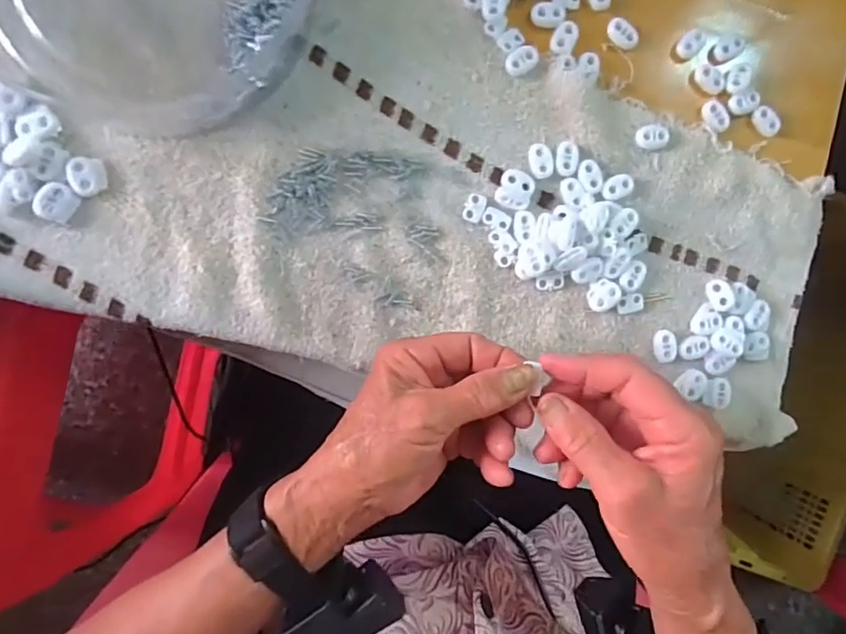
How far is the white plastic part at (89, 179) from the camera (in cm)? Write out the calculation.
Edges: (65, 177), (107, 177)
Actual size: about 2.4 cm
Size in the image = 107 - 65 = 42 px
Focal length: about 540 px
Distance from the camera = focal length * actual size / size in the image = 540 * 2.4 / 42 = 30.9 cm
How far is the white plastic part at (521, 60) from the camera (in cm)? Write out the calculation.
Edges: (505, 60), (539, 60)
Actual size: about 2.2 cm
Size in the image = 539 - 505 = 34 px
Distance from the camera = focal length * actual size / size in the image = 540 * 2.2 / 34 = 34.9 cm
